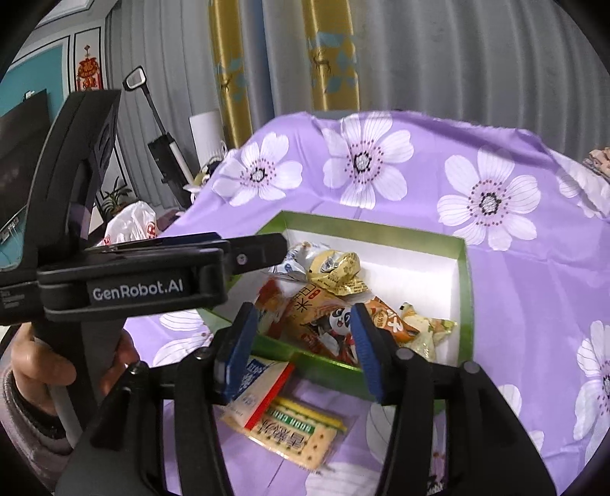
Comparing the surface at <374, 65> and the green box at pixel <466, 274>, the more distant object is the surface at <374, 65>.
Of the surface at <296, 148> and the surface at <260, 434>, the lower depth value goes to the surface at <260, 434>.
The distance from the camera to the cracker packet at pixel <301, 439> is 148mm.
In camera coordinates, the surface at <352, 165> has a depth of 500mm.
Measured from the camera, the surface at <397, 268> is 324mm away.
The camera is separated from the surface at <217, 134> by 1018mm.
